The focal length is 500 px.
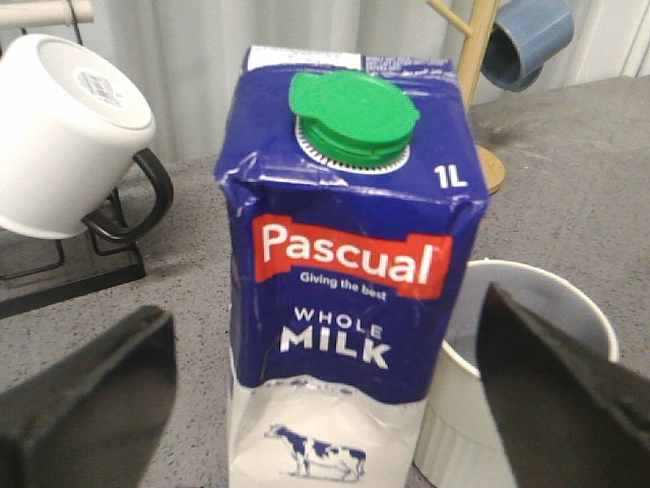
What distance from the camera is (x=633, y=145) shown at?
647 mm

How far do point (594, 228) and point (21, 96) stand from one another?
47.2 centimetres

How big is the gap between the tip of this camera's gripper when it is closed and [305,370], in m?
0.046

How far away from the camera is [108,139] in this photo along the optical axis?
0.934 feet

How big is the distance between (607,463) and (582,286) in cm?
38.1

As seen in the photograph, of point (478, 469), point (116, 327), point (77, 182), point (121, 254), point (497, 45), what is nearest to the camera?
point (116, 327)

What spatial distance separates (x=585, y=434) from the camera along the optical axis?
0.073 m

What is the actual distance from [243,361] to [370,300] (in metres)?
0.049

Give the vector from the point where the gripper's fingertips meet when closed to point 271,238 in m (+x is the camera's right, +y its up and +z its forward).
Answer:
(-0.014, 0.029, 0.014)

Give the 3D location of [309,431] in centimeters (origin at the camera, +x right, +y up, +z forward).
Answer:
(-0.6, -7.0, 17.1)

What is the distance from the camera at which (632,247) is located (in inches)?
18.11

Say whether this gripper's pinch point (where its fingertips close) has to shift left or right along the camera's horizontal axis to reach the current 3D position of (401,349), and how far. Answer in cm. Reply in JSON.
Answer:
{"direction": "right", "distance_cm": 2.2}

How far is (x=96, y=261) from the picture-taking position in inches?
14.42

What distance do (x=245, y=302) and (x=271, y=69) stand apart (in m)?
0.072

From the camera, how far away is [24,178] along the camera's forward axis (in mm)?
282

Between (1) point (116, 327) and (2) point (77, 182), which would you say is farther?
(2) point (77, 182)

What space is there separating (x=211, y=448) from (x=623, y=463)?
24.0 cm

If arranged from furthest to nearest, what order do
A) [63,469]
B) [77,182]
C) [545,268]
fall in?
[545,268]
[77,182]
[63,469]

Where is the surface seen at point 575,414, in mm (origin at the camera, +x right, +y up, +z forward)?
(37, -29, 76)

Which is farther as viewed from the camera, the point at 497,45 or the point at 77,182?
the point at 497,45

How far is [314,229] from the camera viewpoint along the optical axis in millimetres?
128

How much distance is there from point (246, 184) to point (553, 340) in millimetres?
73

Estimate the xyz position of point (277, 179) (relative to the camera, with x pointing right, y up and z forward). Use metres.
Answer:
(-0.011, 0.011, 0.120)

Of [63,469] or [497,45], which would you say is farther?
[497,45]

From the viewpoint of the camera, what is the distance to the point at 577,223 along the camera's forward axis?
484 mm

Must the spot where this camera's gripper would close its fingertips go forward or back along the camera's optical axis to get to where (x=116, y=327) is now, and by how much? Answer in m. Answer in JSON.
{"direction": "back", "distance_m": 0.018}

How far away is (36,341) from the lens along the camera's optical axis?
31.2 cm
